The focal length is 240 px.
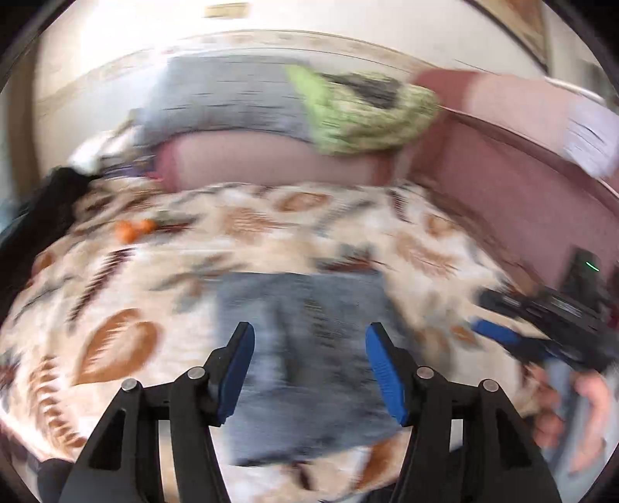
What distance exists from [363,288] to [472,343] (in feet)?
0.625

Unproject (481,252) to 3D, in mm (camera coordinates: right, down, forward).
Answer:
(425, -36, 473)

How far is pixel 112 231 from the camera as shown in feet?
1.328

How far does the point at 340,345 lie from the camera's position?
0.778 feet

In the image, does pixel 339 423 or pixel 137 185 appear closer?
pixel 339 423

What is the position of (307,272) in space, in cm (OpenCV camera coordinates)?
(-0.2, 0.9, 37.0)

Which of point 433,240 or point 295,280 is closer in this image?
point 295,280

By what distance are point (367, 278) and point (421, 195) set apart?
544 millimetres

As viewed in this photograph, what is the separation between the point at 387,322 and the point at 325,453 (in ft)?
0.544

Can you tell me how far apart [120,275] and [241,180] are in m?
0.459

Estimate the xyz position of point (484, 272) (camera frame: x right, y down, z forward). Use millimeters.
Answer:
(378, 14, 409)

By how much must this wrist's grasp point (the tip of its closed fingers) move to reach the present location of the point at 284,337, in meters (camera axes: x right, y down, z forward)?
(-0.024, 0.036, 0.099)

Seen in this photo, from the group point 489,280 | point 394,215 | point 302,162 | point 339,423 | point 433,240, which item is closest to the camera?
point 339,423

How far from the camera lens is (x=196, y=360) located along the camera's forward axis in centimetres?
23.6

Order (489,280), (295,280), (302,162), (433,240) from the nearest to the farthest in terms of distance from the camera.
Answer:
(295,280)
(489,280)
(433,240)
(302,162)

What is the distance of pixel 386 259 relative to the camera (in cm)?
41.6

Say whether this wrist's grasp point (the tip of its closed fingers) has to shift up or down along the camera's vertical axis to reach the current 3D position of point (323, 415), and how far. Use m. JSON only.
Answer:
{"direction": "down", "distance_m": 0.100}

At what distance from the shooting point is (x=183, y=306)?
11.69 inches

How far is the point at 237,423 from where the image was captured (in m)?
0.169

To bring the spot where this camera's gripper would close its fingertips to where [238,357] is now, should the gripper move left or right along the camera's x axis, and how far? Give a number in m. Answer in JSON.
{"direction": "left", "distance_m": 0.028}

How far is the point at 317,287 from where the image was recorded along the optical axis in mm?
277

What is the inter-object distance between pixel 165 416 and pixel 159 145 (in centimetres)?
80.1

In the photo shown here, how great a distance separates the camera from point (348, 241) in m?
0.452

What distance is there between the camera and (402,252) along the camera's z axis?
0.441m

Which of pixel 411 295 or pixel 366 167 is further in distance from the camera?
pixel 366 167

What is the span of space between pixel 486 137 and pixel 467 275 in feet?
1.516

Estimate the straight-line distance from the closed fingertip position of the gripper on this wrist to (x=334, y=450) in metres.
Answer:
0.147
